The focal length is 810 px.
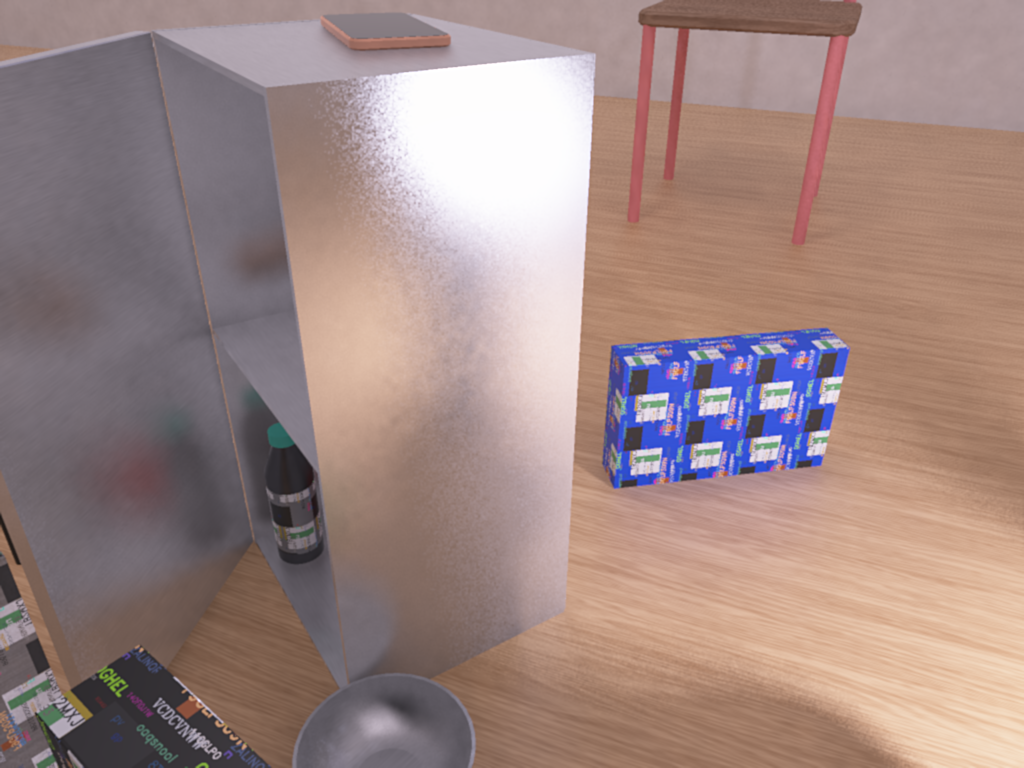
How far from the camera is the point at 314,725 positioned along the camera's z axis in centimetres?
70.2

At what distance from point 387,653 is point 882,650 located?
49.8 centimetres

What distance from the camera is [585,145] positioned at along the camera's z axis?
24.36 inches

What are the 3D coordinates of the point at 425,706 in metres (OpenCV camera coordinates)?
(-0.078, 0.292, 0.736)

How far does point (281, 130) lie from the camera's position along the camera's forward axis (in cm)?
48.8

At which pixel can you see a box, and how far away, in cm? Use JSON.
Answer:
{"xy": [720, 405], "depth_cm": 101.7}

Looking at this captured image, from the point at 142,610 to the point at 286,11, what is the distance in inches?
135.16

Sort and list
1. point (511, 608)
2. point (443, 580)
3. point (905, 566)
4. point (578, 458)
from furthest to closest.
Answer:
1. point (578, 458)
2. point (905, 566)
3. point (511, 608)
4. point (443, 580)

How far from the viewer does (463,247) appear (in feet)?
1.959

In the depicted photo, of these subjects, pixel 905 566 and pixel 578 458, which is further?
pixel 578 458

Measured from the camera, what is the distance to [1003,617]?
0.867 m

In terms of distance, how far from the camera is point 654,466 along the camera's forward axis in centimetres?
104.7

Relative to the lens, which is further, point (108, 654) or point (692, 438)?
point (692, 438)

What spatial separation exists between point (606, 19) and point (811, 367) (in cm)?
248.0

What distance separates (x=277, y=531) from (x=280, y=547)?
0.92 inches

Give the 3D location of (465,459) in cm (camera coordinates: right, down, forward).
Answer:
(-3.9, 6.4, 69.2)

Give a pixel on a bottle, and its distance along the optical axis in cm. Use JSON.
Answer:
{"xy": [292, 499], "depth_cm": 87.6}

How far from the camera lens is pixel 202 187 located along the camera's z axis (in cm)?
75.3

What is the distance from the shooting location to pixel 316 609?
863 mm
